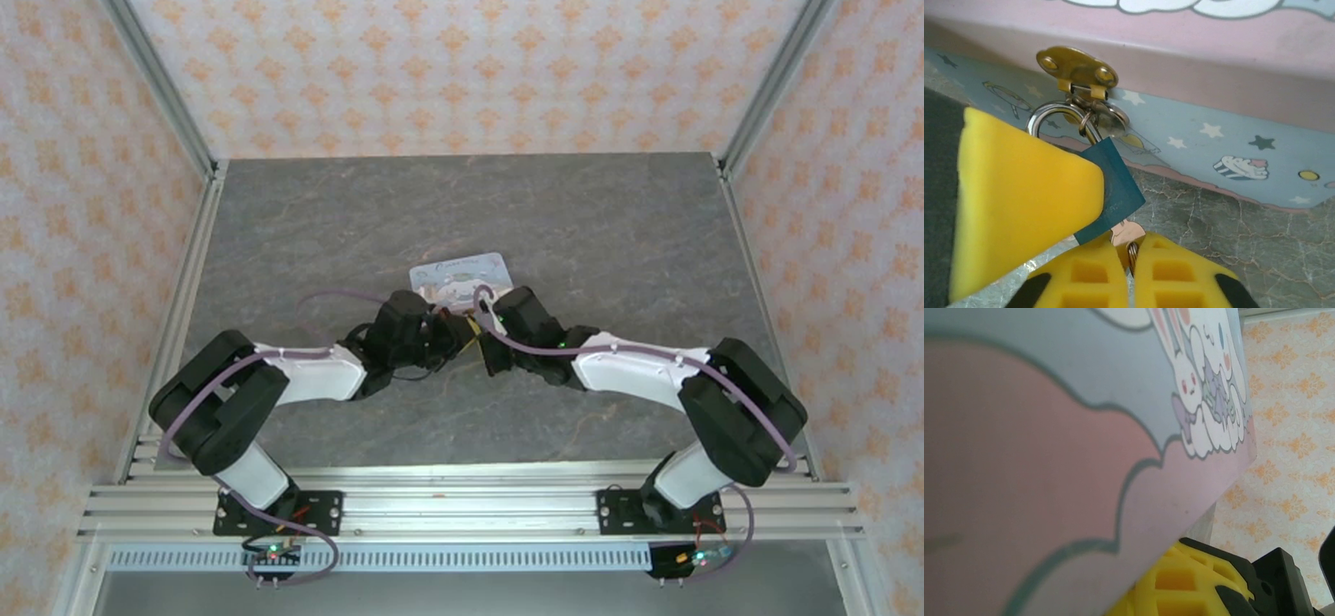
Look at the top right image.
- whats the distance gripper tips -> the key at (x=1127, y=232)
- Around 0.7 cm, I'd say.
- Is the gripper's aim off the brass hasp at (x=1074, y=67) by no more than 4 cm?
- no
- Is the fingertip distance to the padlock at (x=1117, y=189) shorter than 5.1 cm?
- yes
